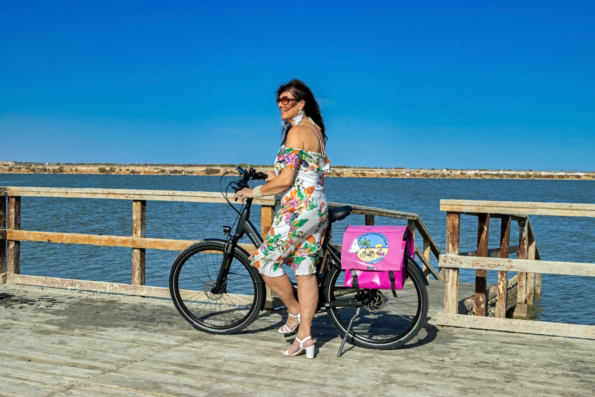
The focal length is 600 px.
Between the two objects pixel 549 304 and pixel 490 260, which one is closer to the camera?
pixel 490 260

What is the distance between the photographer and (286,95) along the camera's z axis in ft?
12.8

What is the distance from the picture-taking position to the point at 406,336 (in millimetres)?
3922

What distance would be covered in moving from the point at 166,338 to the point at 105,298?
1589 millimetres

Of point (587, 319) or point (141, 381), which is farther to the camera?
point (587, 319)

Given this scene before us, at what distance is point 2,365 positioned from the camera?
3.59 m

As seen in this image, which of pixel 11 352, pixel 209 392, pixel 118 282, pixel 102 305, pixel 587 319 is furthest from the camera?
pixel 118 282

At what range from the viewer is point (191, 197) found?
536 centimetres

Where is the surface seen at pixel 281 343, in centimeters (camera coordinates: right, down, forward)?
(-11, 100, 417)

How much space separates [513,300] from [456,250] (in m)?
5.62

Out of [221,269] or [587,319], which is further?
[587,319]

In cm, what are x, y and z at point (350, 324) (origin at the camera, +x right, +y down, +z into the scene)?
(35, 81, 389)

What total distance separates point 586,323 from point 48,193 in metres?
8.36

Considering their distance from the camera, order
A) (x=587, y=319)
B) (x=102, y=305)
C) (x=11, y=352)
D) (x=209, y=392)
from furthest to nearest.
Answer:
(x=587, y=319) → (x=102, y=305) → (x=11, y=352) → (x=209, y=392)

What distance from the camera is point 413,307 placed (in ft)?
15.7

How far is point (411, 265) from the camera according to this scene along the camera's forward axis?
3883 mm

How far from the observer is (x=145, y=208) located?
551 cm

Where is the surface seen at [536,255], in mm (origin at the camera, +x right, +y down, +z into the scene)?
(4214, 1001, 10594)

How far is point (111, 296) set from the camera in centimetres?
563

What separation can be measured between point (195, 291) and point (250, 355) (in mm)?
1355

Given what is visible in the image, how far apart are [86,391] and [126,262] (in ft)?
38.8

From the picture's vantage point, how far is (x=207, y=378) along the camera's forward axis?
340 centimetres

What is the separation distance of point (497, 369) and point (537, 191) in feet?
247
